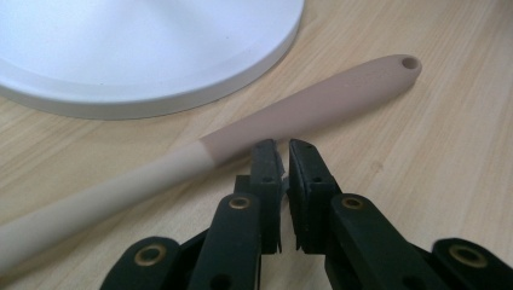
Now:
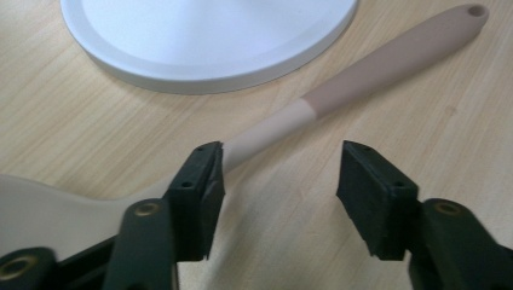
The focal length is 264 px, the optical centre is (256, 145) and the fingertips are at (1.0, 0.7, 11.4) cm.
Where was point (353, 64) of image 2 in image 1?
[274, 104]
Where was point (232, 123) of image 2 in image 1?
[121, 160]
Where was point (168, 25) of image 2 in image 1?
[70, 33]
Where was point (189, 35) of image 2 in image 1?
[92, 48]
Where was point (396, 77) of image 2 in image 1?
[320, 124]
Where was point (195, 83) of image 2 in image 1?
[83, 106]
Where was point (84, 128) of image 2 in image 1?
out of view
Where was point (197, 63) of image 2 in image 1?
[92, 81]
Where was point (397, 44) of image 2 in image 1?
[325, 86]
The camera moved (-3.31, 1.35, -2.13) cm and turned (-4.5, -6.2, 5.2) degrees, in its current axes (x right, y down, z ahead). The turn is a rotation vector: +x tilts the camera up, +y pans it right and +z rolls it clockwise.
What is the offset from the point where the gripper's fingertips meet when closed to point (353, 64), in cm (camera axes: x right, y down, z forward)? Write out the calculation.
Same point in image 1: (274, 104)
Lens distortion: small
With the camera's turn undone = (274, 104) rotated by (4.5, 6.2, -5.2) degrees = (299, 79)
Shift in x = 299 − 353 = -54 px
Pixels from centre = 299 − 256 = 43 px
Depth = (focal length × move right − pixels from centre × move ahead) / shift = (264 × (-3.31) − 43 × (-2.13)) / (-54) = (-873.84 − (-91.59)) / (-54) = -782.25 / (-54) = 14.5 cm
Right of the camera = (x − centre x) × depth / focal length = (353 − 256) × 14.5 / 264 = 5.3 cm
Down from the camera = (y − centre y) × depth / focal length = (64 − 145) × 14.5 / 264 = -4.4 cm
Offset = (right, down, depth) − fingertips = (5.3, -4.4, 14.5) − (1.0, 0.7, 11.4) = (4.3, -5.1, 3.1) cm
Between the fingers? no
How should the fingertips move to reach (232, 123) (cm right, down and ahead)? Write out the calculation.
Same point in image 1: (121, 160)
Lens distortion: small
With the camera's turn undone = (121, 160) rotated by (4.5, 6.2, -5.2) degrees = (156, 149)
Shift in x = 156 − 232 = -76 px
Pixels from centre = 156 − 256 = -100 px
Depth = (focal length × move right − pixels from centre × move ahead) / shift = (264 × (-3.31) − (-100) × (-2.13)) / (-76) = (-873.84 − 213) / (-76) = -1086.84 / (-76) = 14.3 cm
Right of the camera = (x − centre x) × depth / focal length = (232 − 256) × 14.3 / 264 = -1.3 cm
Down from the camera = (y − centre y) × depth / focal length = (123 − 145) × 14.3 / 264 = -1.2 cm
Offset = (right, down, depth) − fingertips = (-1.3, -1.2, 14.3) − (1.0, 0.7, 11.4) = (-2.3, -1.9, 2.9) cm
Between the fingers? no
